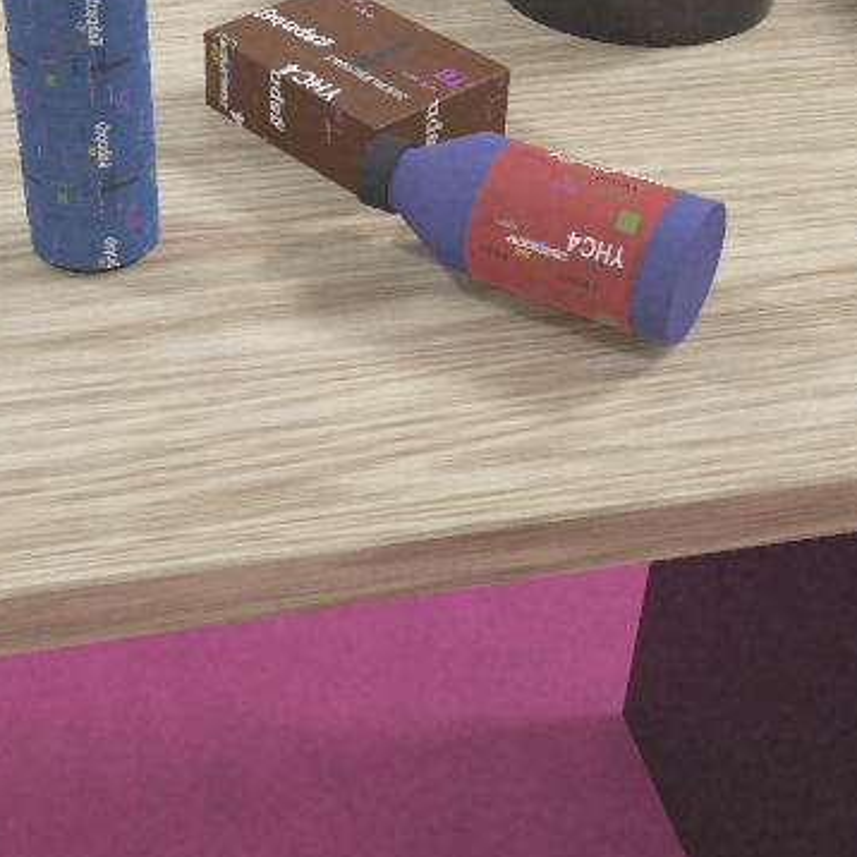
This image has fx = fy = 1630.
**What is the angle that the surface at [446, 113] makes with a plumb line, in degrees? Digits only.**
1

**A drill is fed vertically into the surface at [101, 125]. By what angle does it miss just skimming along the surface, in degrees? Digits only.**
0

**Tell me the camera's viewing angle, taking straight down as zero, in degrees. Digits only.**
50

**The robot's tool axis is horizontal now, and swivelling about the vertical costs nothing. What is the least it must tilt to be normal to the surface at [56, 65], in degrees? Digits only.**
0

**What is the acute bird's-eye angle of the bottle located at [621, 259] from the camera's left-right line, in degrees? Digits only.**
29

